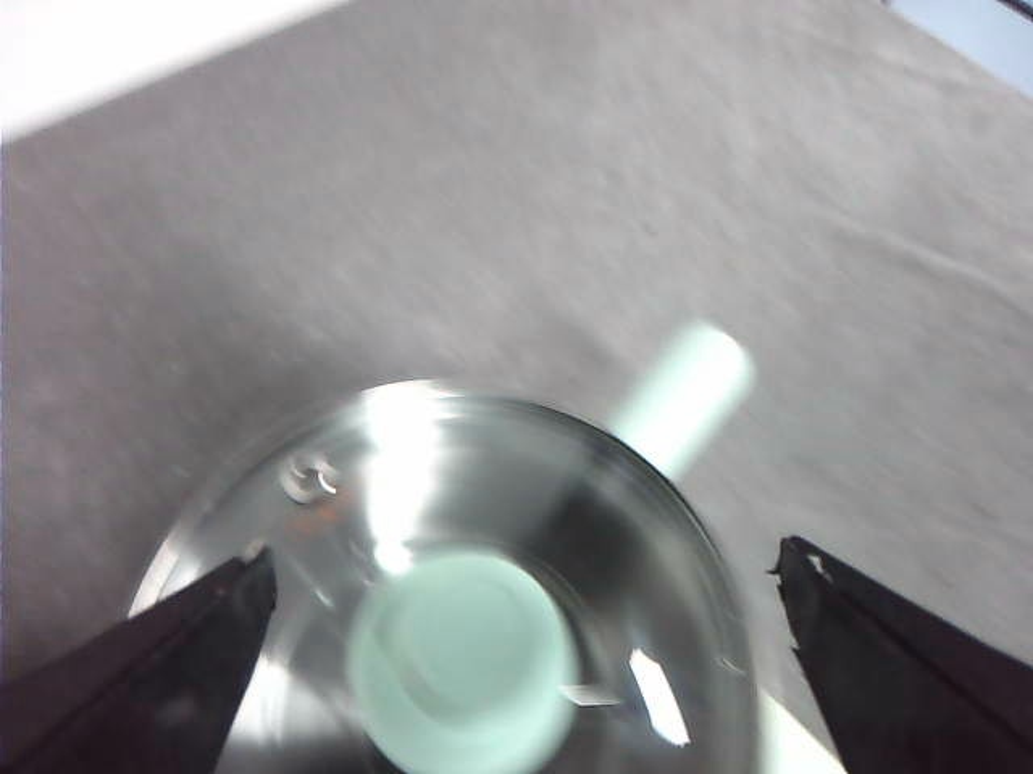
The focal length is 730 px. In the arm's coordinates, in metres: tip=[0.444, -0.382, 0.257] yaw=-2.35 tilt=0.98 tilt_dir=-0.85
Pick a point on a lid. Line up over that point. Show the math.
Lid: pixel (470, 599)
Going straight down, the gripper lands at: (515, 641)
Gap right in the picture ≈ -0.010 m
Gap up in the picture ≈ 0.009 m
Picture right, in the arm's axes = (cos(yaw), sin(yaw)) = (cos(-2.35), sin(-2.35)) = (-0.703, -0.711)
Picture up, in the arm's axes = (-sin(yaw), cos(yaw)) = (0.711, -0.703)
Move = gap right × picture right + gap up × picture up = -0.010 × (-0.703, -0.711) + 0.009 × (0.711, -0.703) = (0.013, 0.001) m
New position = tip + move = (0.444, -0.382) + (0.013, 0.001) = (0.457, -0.381) m
Distance to move = √(0.013² + 0.001²) = 0.013 m
Lined up already (within 0.02 m)? 0.013 < 0.02, so yes
